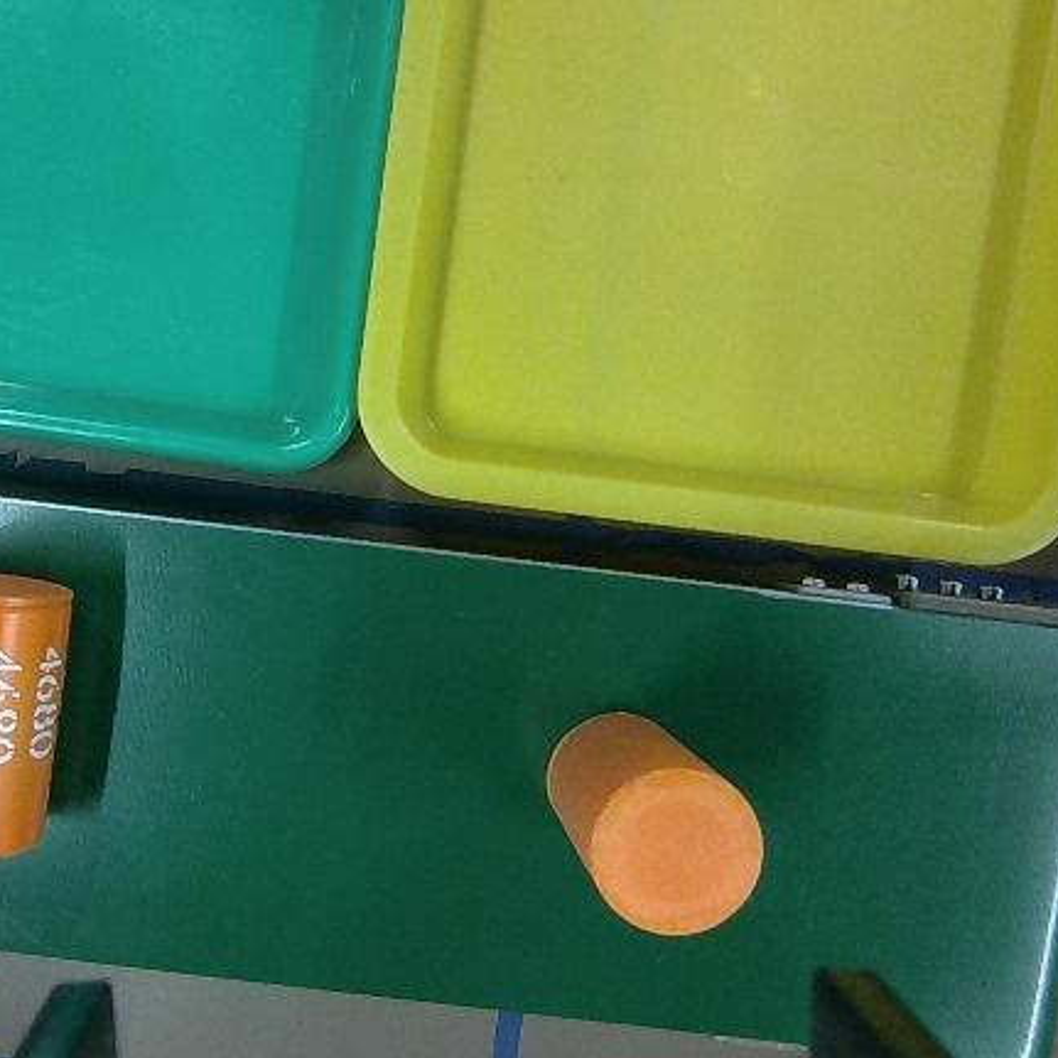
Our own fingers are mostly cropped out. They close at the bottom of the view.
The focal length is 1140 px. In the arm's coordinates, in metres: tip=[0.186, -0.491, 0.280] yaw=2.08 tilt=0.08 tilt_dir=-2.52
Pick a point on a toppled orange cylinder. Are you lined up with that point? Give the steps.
Toppled orange cylinder: pixel (668, 835)
Going straight down, the gripper lands at: (416, 757)
Gap right in the picture ≈ 0.065 m
Gap up in the picture ≈ -0.010 m
Picture right, in the arm's axes = (cos(yaw), sin(yaw)) = (cos(2.08), sin(2.08)) = (-0.487, 0.873)
Picture up, in the arm's axes = (-sin(yaw), cos(yaw)) = (-0.873, -0.487)
Move = gap right × picture right + gap up × picture up = 0.065 × (-0.487, 0.873) + (-0.010) × (-0.873, -0.487) = (-0.023, 0.062) m
New position = tip + move = (0.186, -0.491) + (-0.023, 0.062) = (0.163, -0.429) m
Length of the move = √((-0.023)² + 0.062²) = 0.066 m
Lined up (within 0.02 m)? 0.066 ≥ 0.02, so no
